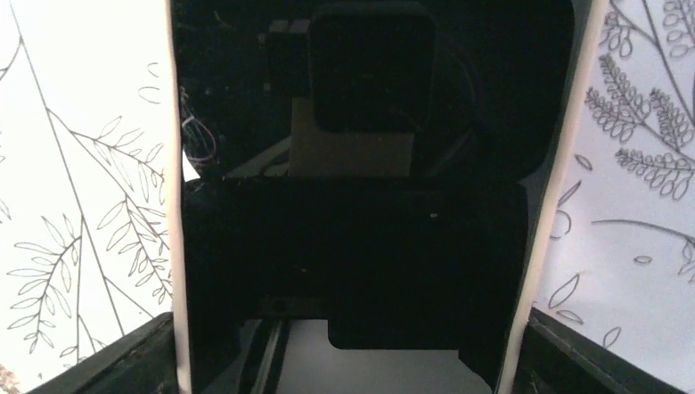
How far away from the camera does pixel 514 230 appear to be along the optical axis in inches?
3.21

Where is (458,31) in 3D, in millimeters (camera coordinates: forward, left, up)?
(72, -21, 31)

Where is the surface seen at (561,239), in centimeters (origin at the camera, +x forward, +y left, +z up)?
(8.9, -5.0, -1.0)

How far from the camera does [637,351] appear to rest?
0.326ft

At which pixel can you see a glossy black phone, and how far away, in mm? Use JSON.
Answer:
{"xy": [352, 244], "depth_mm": 82}

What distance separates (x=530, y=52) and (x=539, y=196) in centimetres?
2.9

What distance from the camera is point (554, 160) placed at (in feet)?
0.26

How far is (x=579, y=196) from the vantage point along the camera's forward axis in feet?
0.28

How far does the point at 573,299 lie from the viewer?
9.4 centimetres

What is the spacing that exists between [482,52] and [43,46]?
0.09m

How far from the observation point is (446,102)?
0.247 feet

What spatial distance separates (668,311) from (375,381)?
75 mm

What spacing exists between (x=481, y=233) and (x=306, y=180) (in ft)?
0.13

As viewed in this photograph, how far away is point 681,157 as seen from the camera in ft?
0.27

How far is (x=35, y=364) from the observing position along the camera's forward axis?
0.10m
